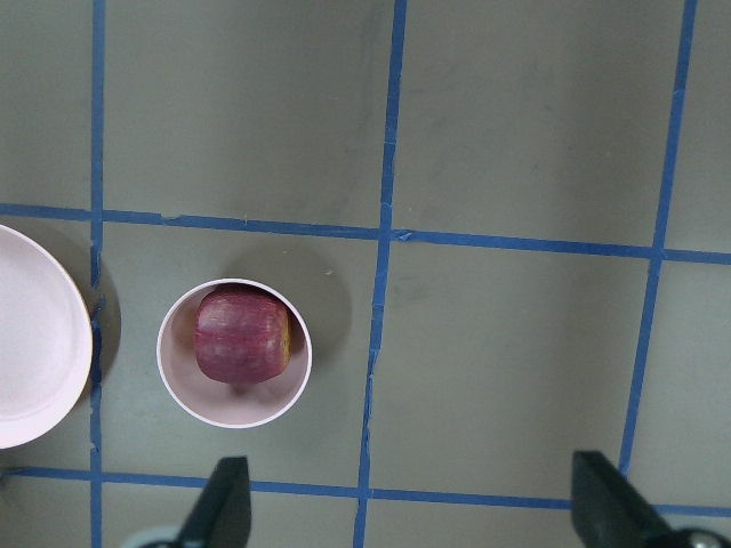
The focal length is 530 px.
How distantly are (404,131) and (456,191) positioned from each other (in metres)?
0.065

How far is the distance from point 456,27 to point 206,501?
0.411 metres

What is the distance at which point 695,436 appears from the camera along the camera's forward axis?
0.481 meters

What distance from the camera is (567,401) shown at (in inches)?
18.63

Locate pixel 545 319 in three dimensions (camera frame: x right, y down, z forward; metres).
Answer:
(0.155, 0.038, 0.462)

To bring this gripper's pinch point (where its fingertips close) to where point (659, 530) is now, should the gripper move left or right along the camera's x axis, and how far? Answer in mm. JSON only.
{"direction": "right", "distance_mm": 49}

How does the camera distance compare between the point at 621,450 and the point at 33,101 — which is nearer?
the point at 33,101

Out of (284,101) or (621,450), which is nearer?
(284,101)

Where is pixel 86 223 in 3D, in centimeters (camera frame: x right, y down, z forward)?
(-23.7, -4.4, 44.7)

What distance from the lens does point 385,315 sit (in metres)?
0.461

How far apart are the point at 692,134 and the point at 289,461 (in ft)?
1.473

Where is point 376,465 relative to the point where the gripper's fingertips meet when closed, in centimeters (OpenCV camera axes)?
(-0.4, 11.4, 32.1)

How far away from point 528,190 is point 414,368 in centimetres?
18.2

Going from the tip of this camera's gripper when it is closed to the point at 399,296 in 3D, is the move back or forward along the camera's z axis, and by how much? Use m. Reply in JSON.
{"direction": "forward", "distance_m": 0.298}

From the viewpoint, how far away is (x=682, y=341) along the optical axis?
46.7 cm

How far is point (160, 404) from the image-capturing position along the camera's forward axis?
0.473 meters

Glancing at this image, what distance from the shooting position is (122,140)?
0.437 metres

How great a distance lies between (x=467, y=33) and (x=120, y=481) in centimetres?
49.3

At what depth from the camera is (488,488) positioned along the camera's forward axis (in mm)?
485

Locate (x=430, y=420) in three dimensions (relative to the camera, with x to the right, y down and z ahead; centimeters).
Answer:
(5.7, 13.0, 47.5)

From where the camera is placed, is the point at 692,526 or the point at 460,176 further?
the point at 692,526

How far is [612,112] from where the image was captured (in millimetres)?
438

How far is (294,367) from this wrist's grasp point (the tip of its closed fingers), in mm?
285

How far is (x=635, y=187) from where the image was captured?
1.466 ft

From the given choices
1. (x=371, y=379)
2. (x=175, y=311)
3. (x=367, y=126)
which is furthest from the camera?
(x=371, y=379)

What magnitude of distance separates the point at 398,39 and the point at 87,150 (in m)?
0.271

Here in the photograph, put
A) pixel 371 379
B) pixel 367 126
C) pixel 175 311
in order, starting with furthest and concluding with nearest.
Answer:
pixel 371 379 → pixel 367 126 → pixel 175 311
